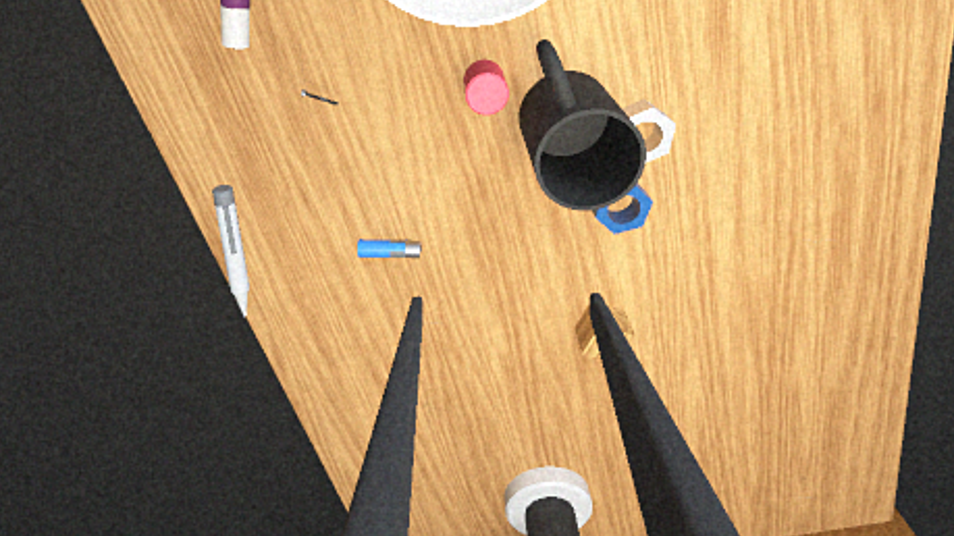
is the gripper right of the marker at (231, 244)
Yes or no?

yes

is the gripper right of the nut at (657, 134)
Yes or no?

no

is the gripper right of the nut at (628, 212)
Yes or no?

no

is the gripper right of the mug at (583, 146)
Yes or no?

no

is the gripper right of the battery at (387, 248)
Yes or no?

yes

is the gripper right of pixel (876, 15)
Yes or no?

no

